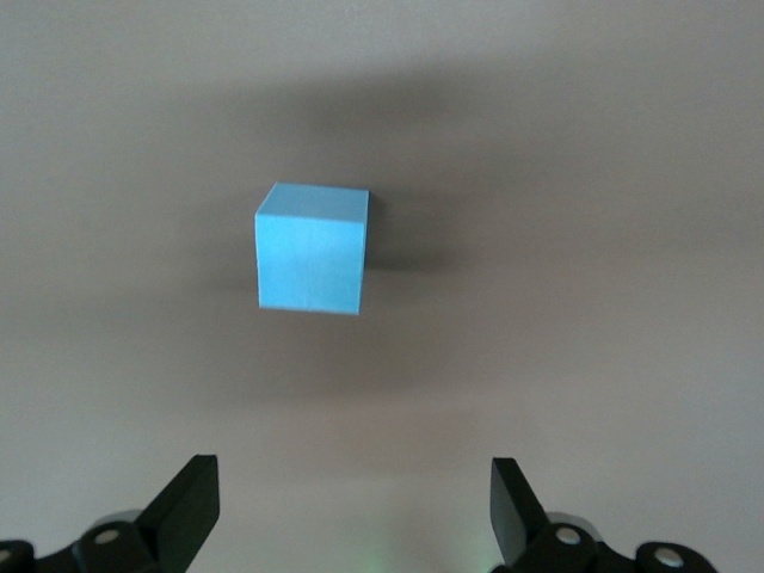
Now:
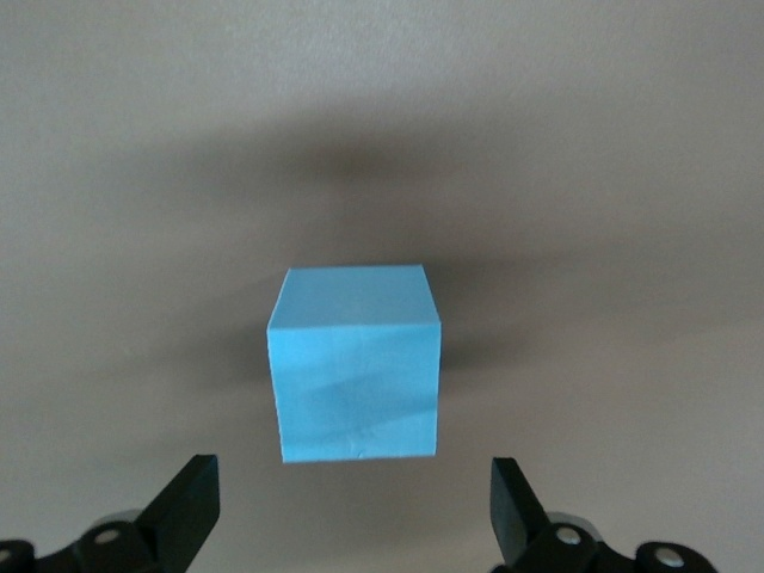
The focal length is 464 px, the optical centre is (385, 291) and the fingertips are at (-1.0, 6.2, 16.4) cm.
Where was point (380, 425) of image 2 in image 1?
[323, 288]
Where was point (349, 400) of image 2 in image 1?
[304, 269]
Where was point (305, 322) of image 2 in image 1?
[279, 213]
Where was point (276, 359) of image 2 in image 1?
[259, 236]
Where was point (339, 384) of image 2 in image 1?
[298, 257]
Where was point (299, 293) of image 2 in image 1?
[280, 196]
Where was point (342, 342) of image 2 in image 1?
[301, 228]
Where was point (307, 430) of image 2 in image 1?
[276, 287]
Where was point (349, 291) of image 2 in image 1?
[313, 200]
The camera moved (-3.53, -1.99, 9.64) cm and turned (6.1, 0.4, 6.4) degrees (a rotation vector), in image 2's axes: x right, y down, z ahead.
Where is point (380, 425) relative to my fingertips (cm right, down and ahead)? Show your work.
Match in image 1: (323, 288)
Lens distortion: small
With the camera's turn undone = (323, 288) rotated by (-6.1, -0.4, -6.4) degrees = (322, 345)
Shift in y = 345 - 425 = -80 px
Pixels from centre = 345 - 291 = 54 px
Depth = (focal length · move down - pixels from centre · move ahead) / shift = (464 · (-1.99) - 54 · 9.64) / (-80) = (-923.36 - 520.56) / (-80) = -1443.92 / (-80) = 18.0 cm
Right of the camera = (x - centre x) · depth / focal length = (380 - 385) · 18.0 / 464 = -0.2 cm
Down from the camera = (y - centre y) · depth / focal length = (425 - 291) · 18.0 / 464 = 5.2 cm
Offset = (right, down, depth) - fingertips = (-0.2, 5.2, 18.0) - (-1.0, 6.2, 16.4) = (0.8, -1.0, 1.6) cm
If I closed now, would that point be between the fingertips? no
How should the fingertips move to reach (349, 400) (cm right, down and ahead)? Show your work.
Match in image 1: (304, 269)
Lens distortion: small
With the camera's turn undone = (304, 269) rotated by (-6.1, -0.4, -6.4) degrees = (301, 328)
Shift in y = 328 - 400 = -72 px
Pixels from centre = 328 - 291 = 37 px
Depth = (focal length · move down - pixels from centre · move ahead) / shift = (464 · (-1.99) - 37 · 9.64) / (-72) = (-923.36 - 356.68) / (-72) = -1280.04 / (-72) = 17.8 cm
Right of the camera = (x - centre x) · depth / focal length = (349 - 385) · 17.8 / 464 = -1.4 cm
Down from the camera = (y - centre y) · depth / focal length = (400 - 291) · 17.8 / 464 = 4.2 cm
Offset = (right, down, depth) - fingertips = (-1.4, 4.2, 17.8) - (-1.0, 6.2, 16.4) = (-0.4, -2.0, 1.4) cm
If I closed now, would that point be between the fingertips? no
